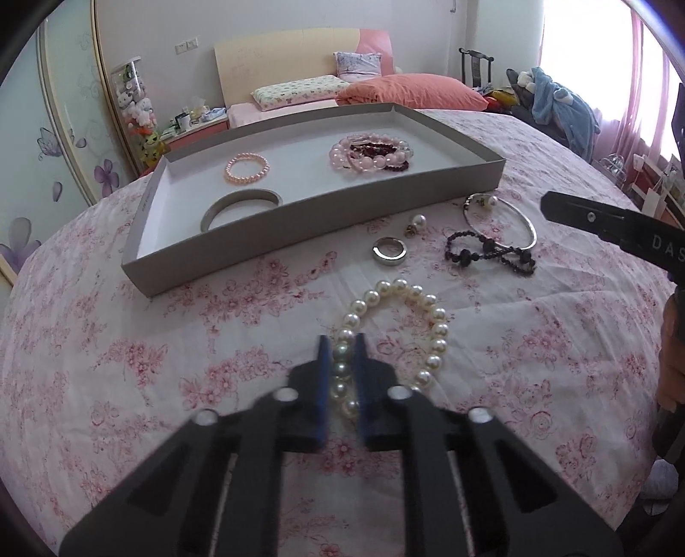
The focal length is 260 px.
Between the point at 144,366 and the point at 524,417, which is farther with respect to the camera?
the point at 144,366

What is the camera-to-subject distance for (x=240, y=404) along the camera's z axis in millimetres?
111

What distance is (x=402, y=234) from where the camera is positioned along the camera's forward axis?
181 mm

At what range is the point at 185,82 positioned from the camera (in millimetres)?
1282

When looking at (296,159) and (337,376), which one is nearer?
(337,376)

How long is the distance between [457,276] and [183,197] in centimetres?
26.4

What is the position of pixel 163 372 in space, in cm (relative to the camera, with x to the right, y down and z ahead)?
(-10.2, 5.3, 11.9)

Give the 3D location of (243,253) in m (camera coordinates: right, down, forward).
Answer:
(-0.063, -0.017, 0.161)

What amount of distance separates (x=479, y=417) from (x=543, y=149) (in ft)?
1.650

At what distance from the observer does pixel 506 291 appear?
14.6 centimetres

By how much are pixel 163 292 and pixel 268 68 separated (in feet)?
6.949

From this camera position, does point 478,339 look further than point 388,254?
No

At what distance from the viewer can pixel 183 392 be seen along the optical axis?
11.2 centimetres

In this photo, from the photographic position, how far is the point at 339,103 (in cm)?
129.3

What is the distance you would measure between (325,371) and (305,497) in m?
0.061

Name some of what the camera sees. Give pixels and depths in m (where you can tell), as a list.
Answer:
- pink floral bedspread [129, 364]: 0.119 m
- white pearl bracelet [398, 330]

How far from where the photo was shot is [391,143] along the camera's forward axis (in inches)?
10.28

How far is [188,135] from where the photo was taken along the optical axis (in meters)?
1.367
